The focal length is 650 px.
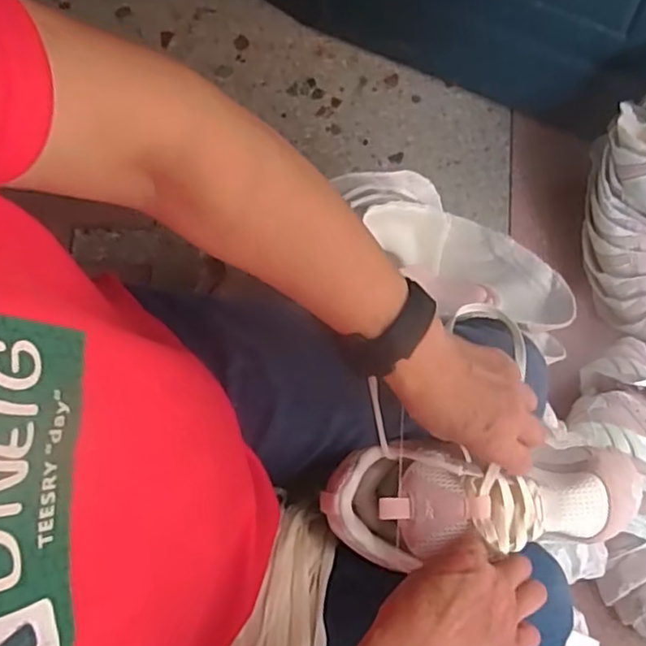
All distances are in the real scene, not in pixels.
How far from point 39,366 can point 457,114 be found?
898 mm

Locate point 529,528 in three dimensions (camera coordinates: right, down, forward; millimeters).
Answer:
(156, 154, 460)

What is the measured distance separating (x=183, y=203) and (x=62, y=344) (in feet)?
0.300

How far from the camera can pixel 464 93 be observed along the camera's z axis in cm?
103.0

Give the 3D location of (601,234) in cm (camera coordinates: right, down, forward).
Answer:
(38.6, -12.1, 84.6)

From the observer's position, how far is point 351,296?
36.4 cm

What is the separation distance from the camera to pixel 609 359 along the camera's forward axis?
0.819m

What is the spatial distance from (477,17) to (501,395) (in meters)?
0.659

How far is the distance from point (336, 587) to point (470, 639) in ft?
0.447

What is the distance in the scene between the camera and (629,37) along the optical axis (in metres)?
0.753

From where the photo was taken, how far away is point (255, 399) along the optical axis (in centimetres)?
50.1

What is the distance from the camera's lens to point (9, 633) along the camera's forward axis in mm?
245

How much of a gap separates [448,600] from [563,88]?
0.773 meters

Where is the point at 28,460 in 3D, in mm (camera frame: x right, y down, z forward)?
(-108, 53, 262)

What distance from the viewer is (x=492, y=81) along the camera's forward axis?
0.983 metres

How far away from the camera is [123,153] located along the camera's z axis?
305 millimetres

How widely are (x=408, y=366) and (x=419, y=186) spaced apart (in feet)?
1.424

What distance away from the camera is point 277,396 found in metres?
0.499
